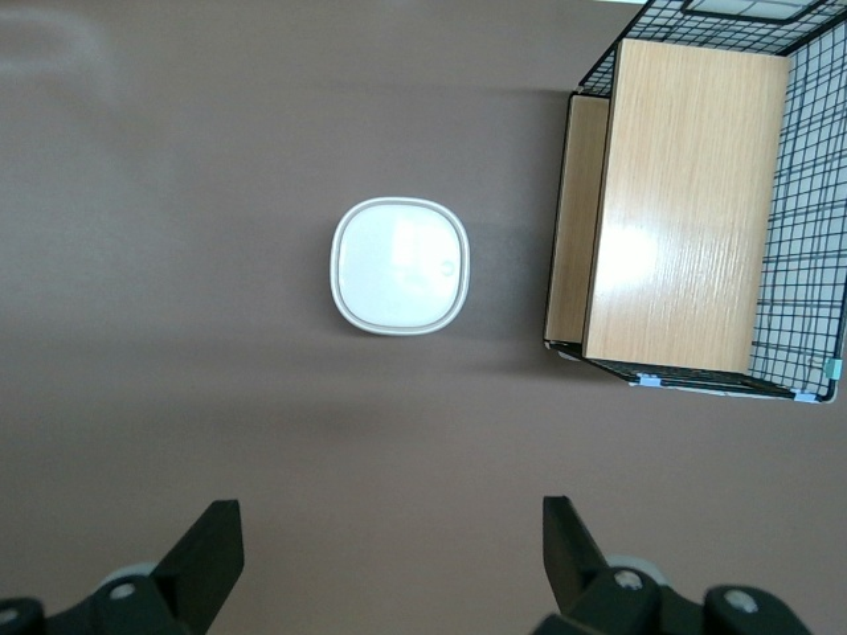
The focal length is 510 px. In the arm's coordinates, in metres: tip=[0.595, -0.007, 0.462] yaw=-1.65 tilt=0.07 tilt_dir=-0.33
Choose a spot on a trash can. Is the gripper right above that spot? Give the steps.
Trash can: at (400, 266)
Going straight down, the gripper lands at: (417, 340)
Offset right in the image ≈ -0.012 m
Offset up in the image ≈ 0.084 m
Image right, in the arm's axes = (cos(yaw), sin(yaw)) = (cos(-1.65), sin(-1.65)) = (-0.079, -0.997)
Image up, in the arm's axes = (-sin(yaw), cos(yaw)) = (0.997, -0.079)
Move = offset right · image right + offset up · image up = -0.012 · (-0.079, -0.997) + 0.084 · (0.997, -0.079) = (0.085, 0.005) m
New position = tip + move = (0.595, -0.007) + (0.085, 0.005) = (0.680, -0.002) m
Distance to move = √(0.085² + 0.005²) = 0.085 m
Lined up (within 0.02 m)? 0.085 ≥ 0.02, so no
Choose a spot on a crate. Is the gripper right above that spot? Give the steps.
Crate: at (680, 213)
Going straight down, the gripper lands at: (417, 340)
Offset right in the image ≈ 0.245 m
Offset up in the image ≈ 0.126 m
Image right, in the arm's axes = (cos(yaw), sin(yaw)) = (cos(-1.65), sin(-1.65)) = (-0.079, -0.997)
Image up, in the arm's axes = (-sin(yaw), cos(yaw)) = (0.997, -0.079)
Move = offset right · image right + offset up · image up = 0.245 · (-0.079, -0.997) + 0.126 · (0.997, -0.079) = (0.106, -0.254) m
New position = tip + move = (0.595, -0.007) + (0.106, -0.254) = (0.701, -0.261) m
Distance to move = √(0.106² + (-0.254)²) = 0.275 m
Lined up (within 0.02 m)? 0.275 ≥ 0.02, so no
